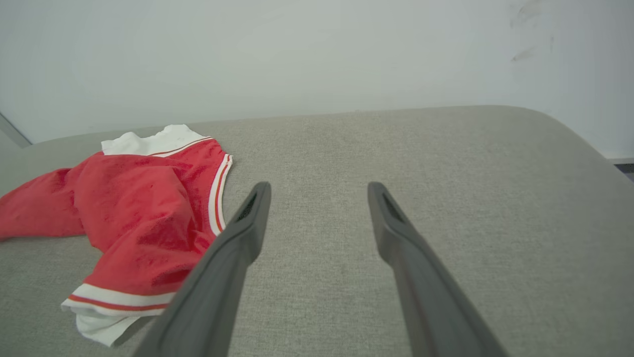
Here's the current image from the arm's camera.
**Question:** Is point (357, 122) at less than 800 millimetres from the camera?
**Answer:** yes

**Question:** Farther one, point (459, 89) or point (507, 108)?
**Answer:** point (459, 89)

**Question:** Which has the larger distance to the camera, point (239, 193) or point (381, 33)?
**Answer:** point (381, 33)

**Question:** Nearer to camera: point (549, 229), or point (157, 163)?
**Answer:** point (549, 229)

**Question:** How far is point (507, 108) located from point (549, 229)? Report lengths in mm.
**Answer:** 284 millimetres

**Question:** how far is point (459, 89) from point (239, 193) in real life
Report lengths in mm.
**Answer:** 553 millimetres

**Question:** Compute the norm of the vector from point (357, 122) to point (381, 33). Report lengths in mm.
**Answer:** 236 millimetres

